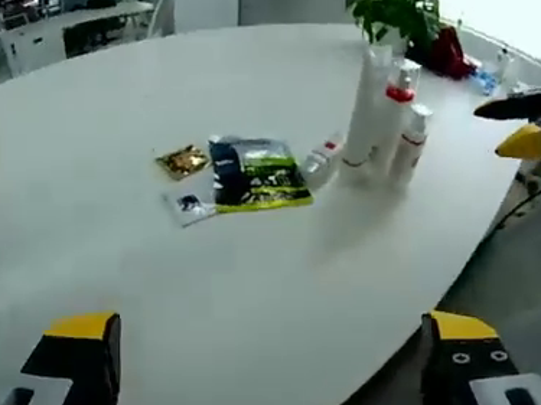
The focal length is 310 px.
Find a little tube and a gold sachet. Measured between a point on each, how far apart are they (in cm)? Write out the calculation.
Little tube: at (320, 160), depth ≈ 39.9 cm
Gold sachet: at (179, 160), depth ≈ 42.2 cm
Gap in the image plane ≈ 19.5 cm
Depth gap = 42.2 - 39.9 = 2.3 cm
Straight-line distance = √(gap in the image plane² + depth gap²) = √(19.5² + 2.3²) = 19.6 cm
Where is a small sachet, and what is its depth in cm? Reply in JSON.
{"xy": [186, 208], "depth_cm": 35.0}
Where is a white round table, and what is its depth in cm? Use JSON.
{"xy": [85, 195], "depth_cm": 35.4}
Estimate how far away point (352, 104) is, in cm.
62.5
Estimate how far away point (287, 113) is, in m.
0.56
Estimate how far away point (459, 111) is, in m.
0.68
